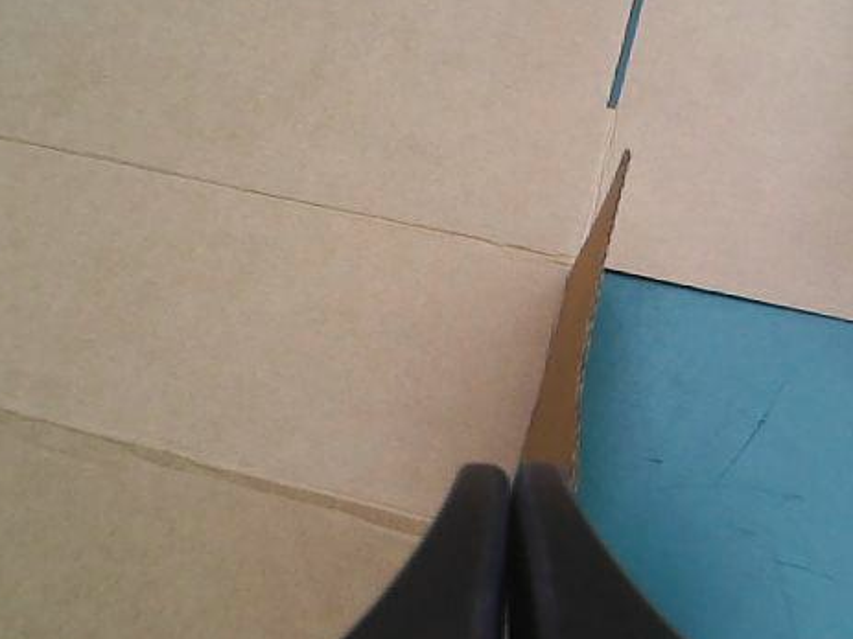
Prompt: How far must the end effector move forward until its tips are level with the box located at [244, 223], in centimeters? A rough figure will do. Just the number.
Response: 23

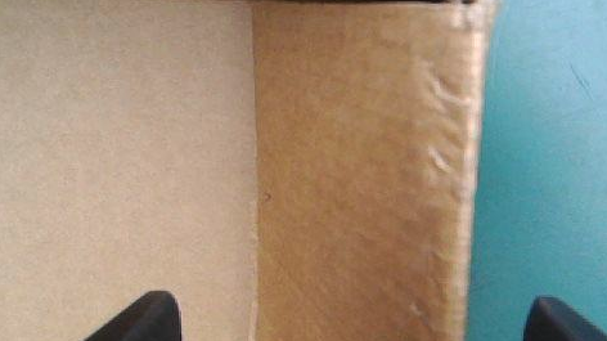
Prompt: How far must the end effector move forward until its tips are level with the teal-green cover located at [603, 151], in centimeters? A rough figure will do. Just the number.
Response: 8

